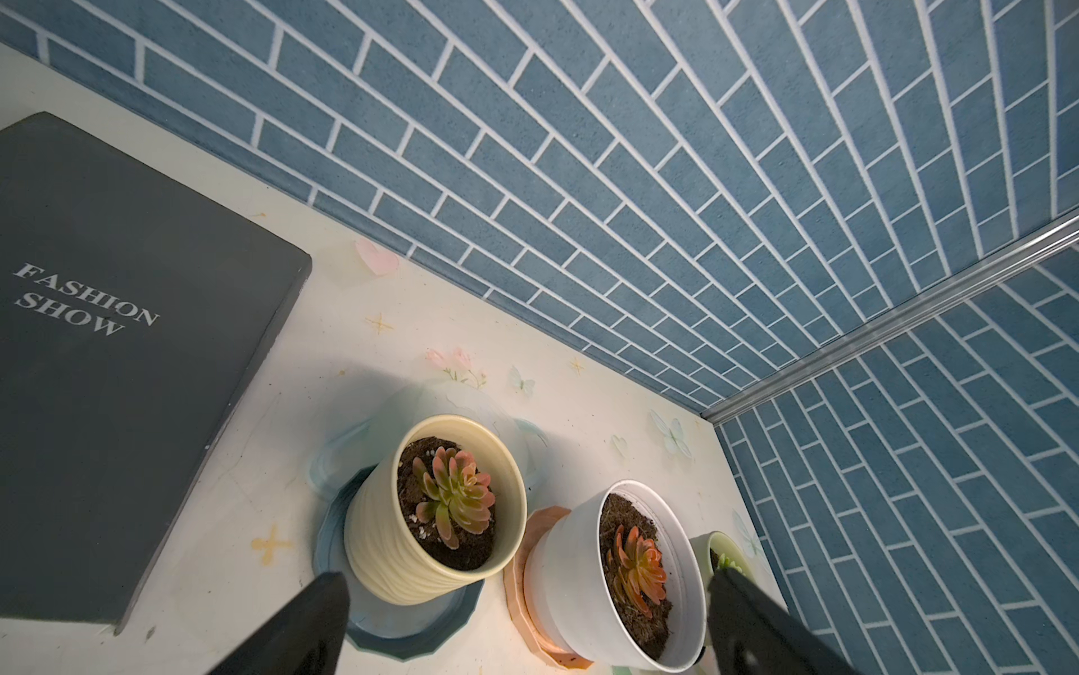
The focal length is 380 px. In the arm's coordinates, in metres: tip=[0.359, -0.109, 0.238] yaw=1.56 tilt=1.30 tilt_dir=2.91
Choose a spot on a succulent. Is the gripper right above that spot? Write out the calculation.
Succulent: pixel (642, 575)
Going straight down, the gripper lands at: (282, 667)
Gap right in the picture ≈ 0.212 m
Gap up in the picture ≈ 0.059 m
Picture right, in the arm's axes = (cos(yaw), sin(yaw)) = (cos(1.56), sin(1.56)) = (0.011, 1.000)
Picture up, in the arm's axes = (-sin(yaw), cos(yaw)) = (-1.000, 0.011)
Move = gap right * picture right + gap up * picture up = 0.212 * (0.011, 1.000) + 0.059 * (-1.000, 0.011) = (-0.057, 0.213) m
New position = tip + move = (0.359, -0.109) + (-0.057, 0.213) = (0.302, 0.104) m
Length of the move = sqrt((-0.057)^2 + 0.213^2) = 0.220 m
Lined up (within 0.02 m)? 0.220 >= 0.02, so no
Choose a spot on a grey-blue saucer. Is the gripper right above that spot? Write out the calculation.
Grey-blue saucer: pixel (388, 629)
Going straight down, the gripper lands at: (282, 667)
Gap right in the picture ≈ 0.059 m
Gap up in the picture ≈ 0.024 m
Picture right, in the arm's axes = (cos(yaw), sin(yaw)) = (cos(1.56), sin(1.56)) = (0.011, 1.000)
Picture up, in the arm's axes = (-sin(yaw), cos(yaw)) = (-1.000, 0.011)
Move = gap right * picture right + gap up * picture up = 0.059 * (0.011, 1.000) + 0.024 * (-1.000, 0.011) = (-0.023, 0.059) m
New position = tip + move = (0.359, -0.109) + (-0.023, 0.059) = (0.336, -0.050) m
Length of the move = sqrt((-0.023)^2 + 0.059^2) = 0.063 m
Lined up (within 0.02 m)? 0.063 >= 0.02, so no
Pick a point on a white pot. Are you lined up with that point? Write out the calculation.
White pot: pixel (567, 598)
Going straight down, the gripper lands at: (282, 667)
Gap right in the picture ≈ 0.165 m
Gap up in the picture ≈ 0.044 m
Picture right, in the arm's axes = (cos(yaw), sin(yaw)) = (cos(1.56), sin(1.56)) = (0.011, 1.000)
Picture up, in the arm's axes = (-sin(yaw), cos(yaw)) = (-1.000, 0.011)
Move = gap right * picture right + gap up * picture up = 0.165 * (0.011, 1.000) + 0.044 * (-1.000, 0.011) = (-0.042, 0.165) m
New position = tip + move = (0.359, -0.109) + (-0.042, 0.165) = (0.317, 0.056) m
Length of the move = sqrt((-0.042)^2 + 0.165^2) = 0.170 m
Lined up (within 0.02 m)? 0.170 >= 0.02, so no
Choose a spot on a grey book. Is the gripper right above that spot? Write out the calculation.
Grey book: pixel (152, 289)
Going straight down, the gripper lands at: (282, 667)
Gap right in the picture ≈ -0.166 m
Gap up in the picture ≈ 0.180 m
Picture right, in the arm's axes = (cos(yaw), sin(yaw)) = (cos(1.56), sin(1.56)) = (0.011, 1.000)
Picture up, in the arm's axes = (-sin(yaw), cos(yaw)) = (-1.000, 0.011)
Move = gap right * picture right + gap up * picture up = -0.166 * (0.011, 1.000) + 0.180 * (-1.000, 0.011) = (-0.182, -0.164) m
New position = tip + move = (0.359, -0.109) + (-0.182, -0.164) = (0.177, -0.273) m
Length of the move = sqrt((-0.182)^2 + (-0.164)^2) = 0.245 m
Lined up (within 0.02 m)? 0.245 >= 0.02, so no
